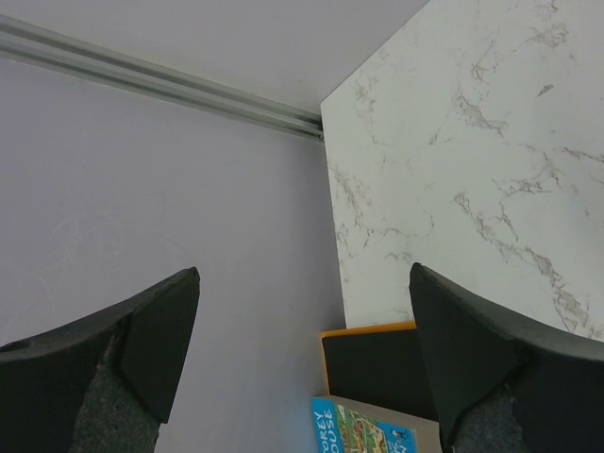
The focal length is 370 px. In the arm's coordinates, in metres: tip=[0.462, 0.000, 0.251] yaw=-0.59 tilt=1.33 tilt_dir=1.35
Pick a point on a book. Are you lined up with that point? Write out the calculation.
Book: at (349, 427)
Spot straight below the gripper: (564, 295)
Error right in the image ≈ -0.222 m
Error up in the image ≈ -0.129 m
Image right, in the arm's axes = (cos(yaw), sin(yaw)) = (cos(-0.59), sin(-0.59)) = (0.831, -0.556)
Image up, in the arm's axes = (-sin(yaw), cos(yaw)) = (0.556, 0.831)
Move = error right × image right + error up × image up = -0.222 × (0.831, -0.556) + (-0.129) × (0.556, 0.831) = (-0.256, 0.016) m
New position = tip + move = (0.462, 0.000) + (-0.256, 0.016) = (0.206, 0.016) m
Distance to move = √((-0.256)² + 0.016²) = 0.256 m
Lined up (within 0.02 m)? 0.256 ≥ 0.02, so no
